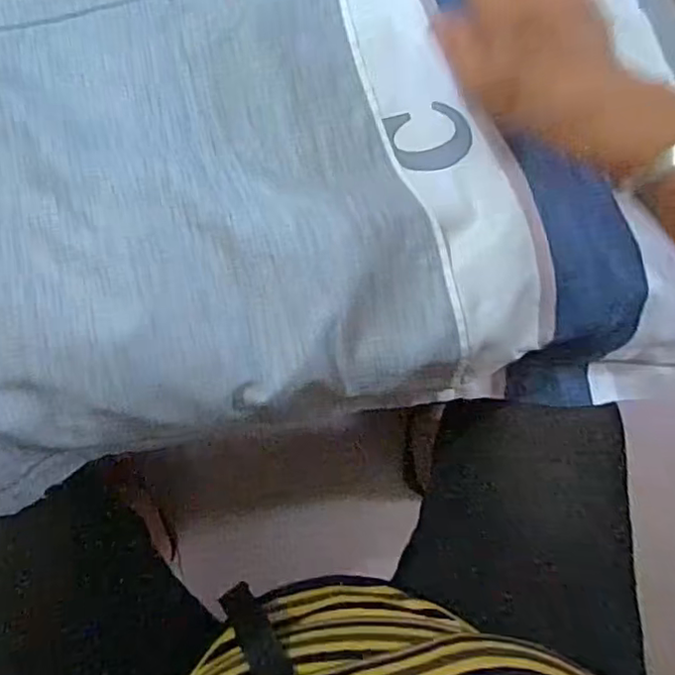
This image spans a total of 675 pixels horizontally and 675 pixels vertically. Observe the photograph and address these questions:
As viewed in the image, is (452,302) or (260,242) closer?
(260,242)

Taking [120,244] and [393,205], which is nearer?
[120,244]

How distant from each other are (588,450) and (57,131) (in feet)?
1.584

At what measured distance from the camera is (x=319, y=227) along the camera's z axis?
0.364 meters

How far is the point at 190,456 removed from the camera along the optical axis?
84.4 cm

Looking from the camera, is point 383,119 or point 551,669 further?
point 383,119

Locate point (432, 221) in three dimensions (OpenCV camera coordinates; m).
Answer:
(0.059, -0.081, 0.391)

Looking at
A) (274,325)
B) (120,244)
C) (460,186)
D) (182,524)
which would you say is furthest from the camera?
(182,524)

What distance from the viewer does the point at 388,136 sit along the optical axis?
41.2cm

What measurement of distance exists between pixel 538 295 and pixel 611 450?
0.189 meters

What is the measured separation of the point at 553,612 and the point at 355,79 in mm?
449

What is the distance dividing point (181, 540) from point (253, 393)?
55.8 centimetres

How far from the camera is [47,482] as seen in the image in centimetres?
40.9

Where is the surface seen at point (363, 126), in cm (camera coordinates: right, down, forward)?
(1.7, -15.6, 40.8)

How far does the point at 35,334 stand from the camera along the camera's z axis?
311mm

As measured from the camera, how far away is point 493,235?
15.54 inches

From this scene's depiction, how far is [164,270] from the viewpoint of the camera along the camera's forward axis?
1.110ft

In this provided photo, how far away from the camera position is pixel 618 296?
1.395 ft

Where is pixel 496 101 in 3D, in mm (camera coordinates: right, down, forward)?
(91, -144, 351)

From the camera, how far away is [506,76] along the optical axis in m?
0.341

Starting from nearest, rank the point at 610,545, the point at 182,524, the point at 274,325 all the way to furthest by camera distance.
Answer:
the point at 274,325, the point at 610,545, the point at 182,524

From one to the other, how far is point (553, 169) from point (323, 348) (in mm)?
192

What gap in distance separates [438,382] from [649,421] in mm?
701
